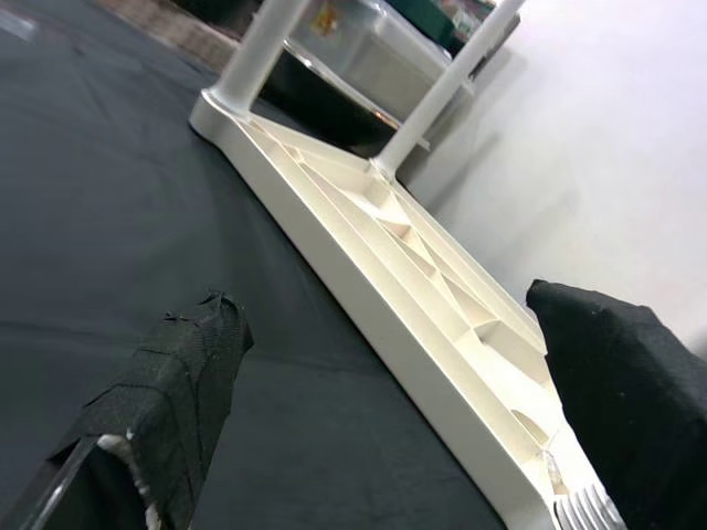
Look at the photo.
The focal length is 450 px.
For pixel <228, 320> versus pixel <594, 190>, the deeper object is pixel <594, 190>.
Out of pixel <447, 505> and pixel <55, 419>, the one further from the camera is pixel <447, 505>.
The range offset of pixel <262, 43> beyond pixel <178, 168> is 6.0 cm.
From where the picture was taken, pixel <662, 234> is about 62.8 cm away.
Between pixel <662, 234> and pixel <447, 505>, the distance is 54.8 cm.
